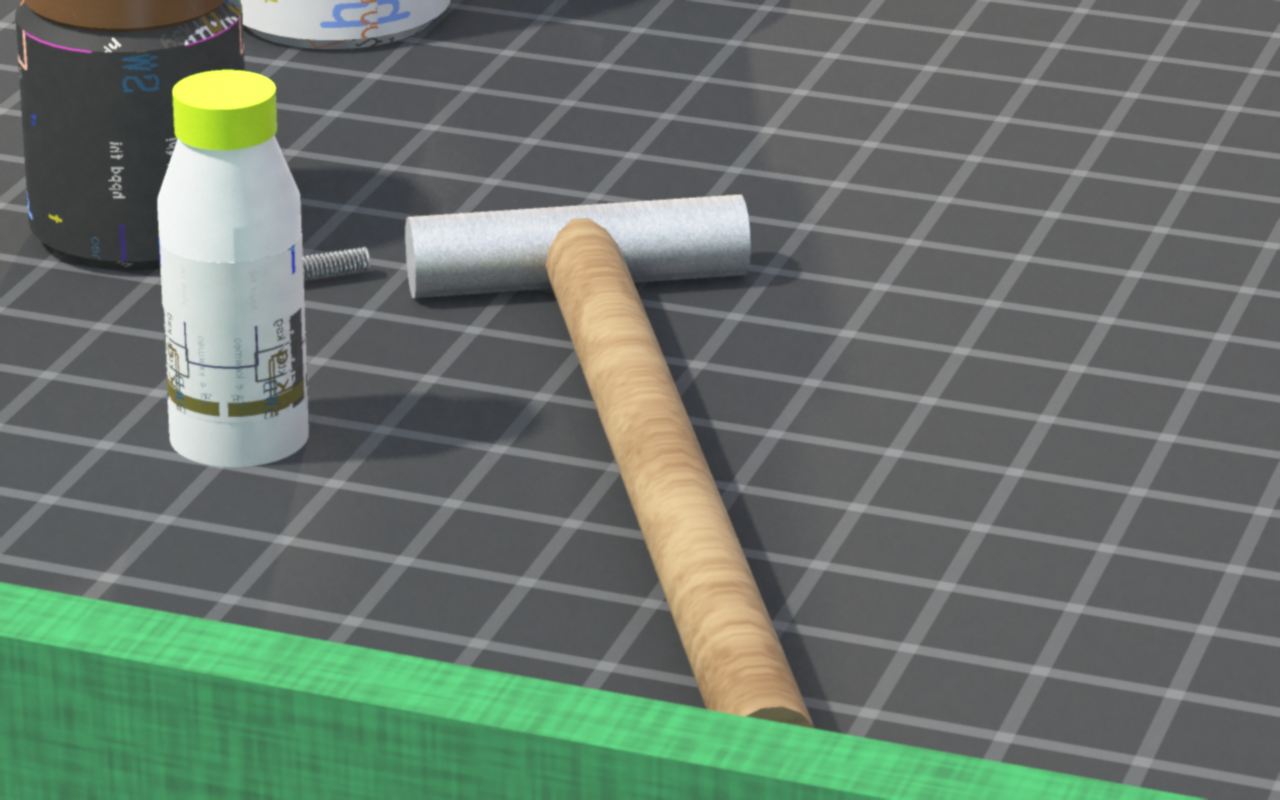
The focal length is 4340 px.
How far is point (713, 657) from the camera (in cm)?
116.1
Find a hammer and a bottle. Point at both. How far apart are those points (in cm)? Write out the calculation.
Hammer: at (638, 401), depth: about 129.2 cm
Bottle: at (232, 277), depth: about 128.0 cm
Gap across the image: about 12.5 cm
Depth gap = 129.2 - 128.0 = 1.2 cm
Total distance = sqrt(gap across the image^2 + depth gap^2) = sqrt(12.5^2 + 1.2^2) = 12.6 cm
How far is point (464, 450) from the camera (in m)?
1.318
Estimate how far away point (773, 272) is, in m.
1.435
